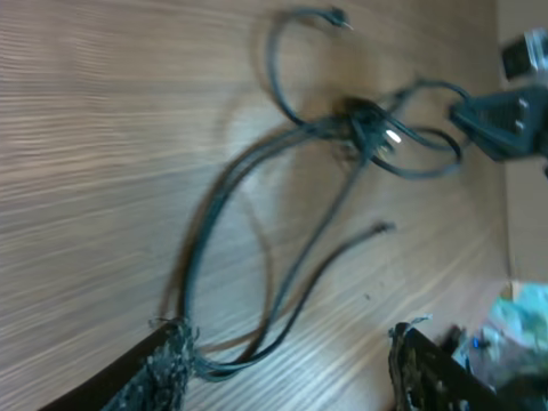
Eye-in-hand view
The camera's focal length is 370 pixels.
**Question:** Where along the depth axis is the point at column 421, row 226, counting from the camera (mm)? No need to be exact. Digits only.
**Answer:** 523

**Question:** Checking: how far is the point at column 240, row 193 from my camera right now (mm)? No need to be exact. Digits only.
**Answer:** 292

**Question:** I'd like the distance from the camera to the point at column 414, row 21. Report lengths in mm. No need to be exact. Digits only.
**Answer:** 501

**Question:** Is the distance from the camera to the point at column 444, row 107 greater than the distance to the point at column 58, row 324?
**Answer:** Yes.

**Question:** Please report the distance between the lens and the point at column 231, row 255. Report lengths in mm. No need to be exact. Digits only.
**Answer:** 287

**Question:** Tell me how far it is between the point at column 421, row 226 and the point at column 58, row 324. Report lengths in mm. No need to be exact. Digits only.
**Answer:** 459

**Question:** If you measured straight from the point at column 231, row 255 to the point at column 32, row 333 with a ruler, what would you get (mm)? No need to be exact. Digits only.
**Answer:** 131

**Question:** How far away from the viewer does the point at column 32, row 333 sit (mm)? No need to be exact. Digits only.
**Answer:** 198

